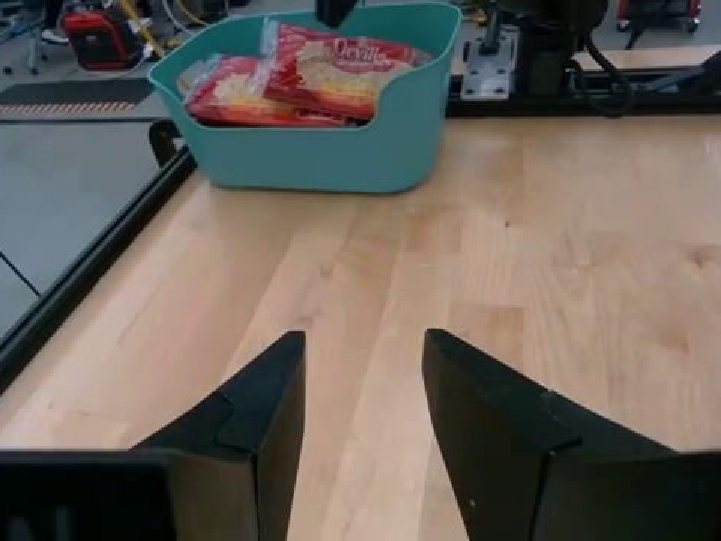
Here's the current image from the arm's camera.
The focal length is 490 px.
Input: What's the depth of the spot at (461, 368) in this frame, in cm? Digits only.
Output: 8.5
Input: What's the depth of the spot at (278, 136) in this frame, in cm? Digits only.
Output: 42.1
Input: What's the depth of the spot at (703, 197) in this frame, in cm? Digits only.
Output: 40.4
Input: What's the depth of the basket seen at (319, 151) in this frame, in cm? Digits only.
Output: 42.3
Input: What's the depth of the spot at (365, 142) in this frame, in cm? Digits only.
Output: 40.8
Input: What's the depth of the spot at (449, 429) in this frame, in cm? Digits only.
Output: 9.1
